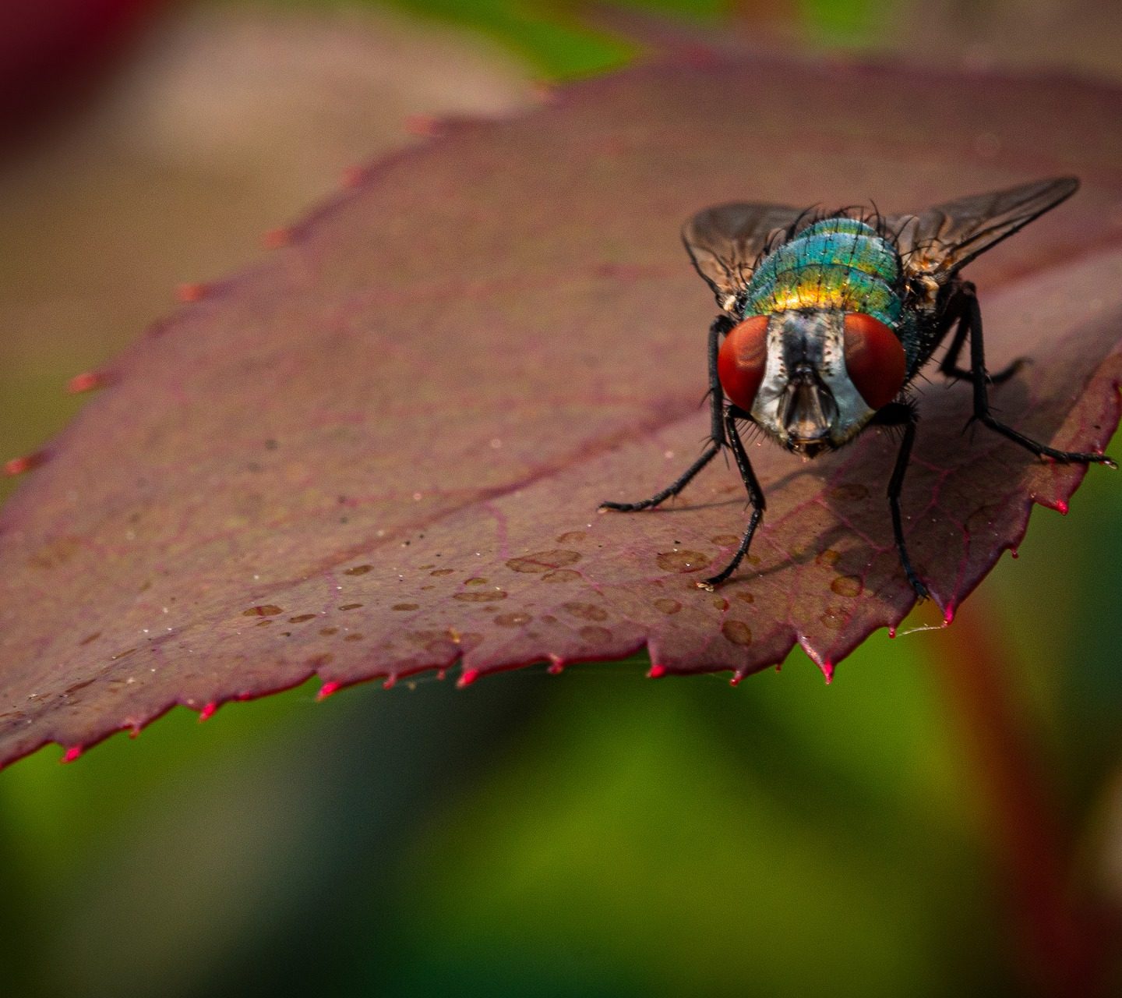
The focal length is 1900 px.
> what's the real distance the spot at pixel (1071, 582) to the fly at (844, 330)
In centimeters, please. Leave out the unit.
1.6
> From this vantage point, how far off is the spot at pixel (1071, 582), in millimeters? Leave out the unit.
45
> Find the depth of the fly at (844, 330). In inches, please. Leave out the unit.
1.3
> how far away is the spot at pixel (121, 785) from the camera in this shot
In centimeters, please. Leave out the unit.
4.7
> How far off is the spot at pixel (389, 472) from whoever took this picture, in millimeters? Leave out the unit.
35
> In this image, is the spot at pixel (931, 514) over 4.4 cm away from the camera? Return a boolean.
false
